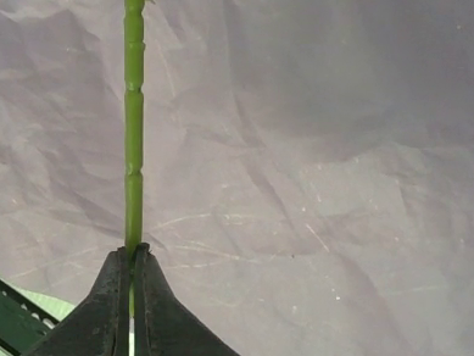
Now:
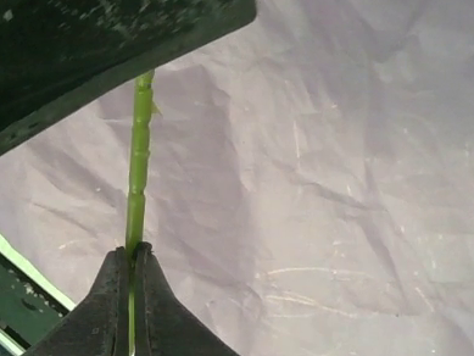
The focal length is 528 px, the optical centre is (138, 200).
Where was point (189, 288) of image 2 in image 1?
[93, 242]
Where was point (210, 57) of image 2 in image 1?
[74, 0]
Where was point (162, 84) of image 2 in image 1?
[34, 34]
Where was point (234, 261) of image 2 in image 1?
hidden
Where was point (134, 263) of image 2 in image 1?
on the gripper
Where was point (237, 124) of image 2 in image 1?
[112, 70]
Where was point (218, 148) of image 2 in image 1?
[100, 97]
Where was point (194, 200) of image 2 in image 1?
[87, 154]
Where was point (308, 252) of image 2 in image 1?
[201, 197]
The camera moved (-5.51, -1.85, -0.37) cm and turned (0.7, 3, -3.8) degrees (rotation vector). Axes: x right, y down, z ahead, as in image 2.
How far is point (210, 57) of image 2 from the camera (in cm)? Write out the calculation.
In image 1: (74, 0)
Lens distortion: small
Corrected for the turn = (74, 0) rotated by (-0.7, -3, 3.8) degrees = (59, 1)
Shift in x = 59 − 210 = -151 px
Pixels from centre = 59 − 138 = -79 px
Depth = (focal length × move right − pixels from centre × move ahead) / shift = (528 × (-5.51) − (-79) × (-0.37)) / (-151) = (-2909.28 − 29.23) / (-151) = -2938.51 / (-151) = 19.5 cm
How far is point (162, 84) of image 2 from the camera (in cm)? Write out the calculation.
In image 1: (34, 34)
Lens distortion: small
Corrected for the turn = (34, 34) rotated by (-0.7, -3, 3.8) degrees = (17, 32)
Shift in x = 17 − 162 = -145 px
Pixels from centre = 17 − 138 = -121 px
Depth = (focal length × move right − pixels from centre × move ahead) / shift = (528 × (-5.51) − (-121) × (-0.37)) / (-145) = (-2909.28 − 44.77) / (-145) = -2954.05 / (-145) = 20.4 cm
